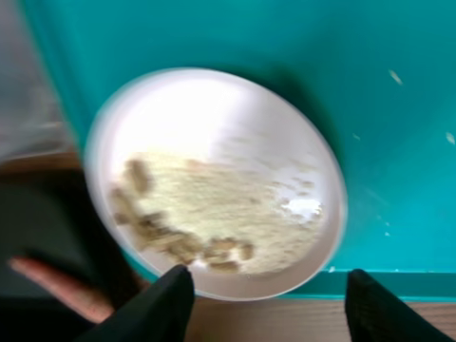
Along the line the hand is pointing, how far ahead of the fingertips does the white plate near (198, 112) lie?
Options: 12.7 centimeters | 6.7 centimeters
12.7 centimeters

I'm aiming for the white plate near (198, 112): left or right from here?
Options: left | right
left

